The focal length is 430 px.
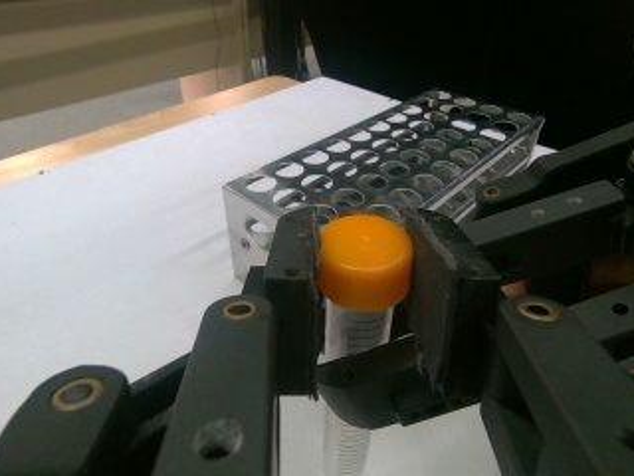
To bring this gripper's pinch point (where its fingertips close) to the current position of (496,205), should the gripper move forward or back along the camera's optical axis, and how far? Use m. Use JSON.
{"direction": "forward", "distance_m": 0.023}

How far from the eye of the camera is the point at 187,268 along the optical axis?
0.991 feet

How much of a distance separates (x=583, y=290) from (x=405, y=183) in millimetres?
135

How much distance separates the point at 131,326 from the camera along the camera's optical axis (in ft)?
0.857

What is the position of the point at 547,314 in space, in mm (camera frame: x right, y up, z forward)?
(38, -12, 70)

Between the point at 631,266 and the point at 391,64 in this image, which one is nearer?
the point at 631,266

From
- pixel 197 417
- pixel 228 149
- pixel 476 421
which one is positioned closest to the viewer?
pixel 197 417

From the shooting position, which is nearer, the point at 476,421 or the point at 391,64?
the point at 476,421

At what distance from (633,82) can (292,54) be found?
103.6cm

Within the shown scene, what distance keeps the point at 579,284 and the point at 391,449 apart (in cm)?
12.2

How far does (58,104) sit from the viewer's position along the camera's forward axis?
1.400 metres

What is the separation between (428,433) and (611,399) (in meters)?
0.177

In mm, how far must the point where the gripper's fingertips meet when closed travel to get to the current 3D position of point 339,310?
15

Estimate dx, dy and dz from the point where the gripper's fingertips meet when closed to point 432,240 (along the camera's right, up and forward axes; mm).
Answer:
(13, 6, -26)

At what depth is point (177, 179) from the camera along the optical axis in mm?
396

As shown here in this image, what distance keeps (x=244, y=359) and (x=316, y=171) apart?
213mm

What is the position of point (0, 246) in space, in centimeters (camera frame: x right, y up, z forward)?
(-23.7, -0.7, 31.8)

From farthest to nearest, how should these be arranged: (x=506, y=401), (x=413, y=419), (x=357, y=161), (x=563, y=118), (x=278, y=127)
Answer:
1. (x=563, y=118)
2. (x=278, y=127)
3. (x=357, y=161)
4. (x=413, y=419)
5. (x=506, y=401)

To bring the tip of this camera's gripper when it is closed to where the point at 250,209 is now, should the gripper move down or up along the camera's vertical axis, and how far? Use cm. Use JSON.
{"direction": "up", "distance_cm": 2.3}

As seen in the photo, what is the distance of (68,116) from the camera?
2.009 meters

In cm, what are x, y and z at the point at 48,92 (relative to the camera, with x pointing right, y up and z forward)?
(-86.4, 46.9, 136.5)

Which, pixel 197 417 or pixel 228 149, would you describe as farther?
pixel 228 149

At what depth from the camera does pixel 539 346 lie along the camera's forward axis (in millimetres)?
62

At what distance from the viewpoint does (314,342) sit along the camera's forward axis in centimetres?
8.0

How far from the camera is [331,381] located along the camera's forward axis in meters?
0.102

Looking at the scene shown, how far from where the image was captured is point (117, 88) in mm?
1504

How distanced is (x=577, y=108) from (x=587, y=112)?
0.90 inches
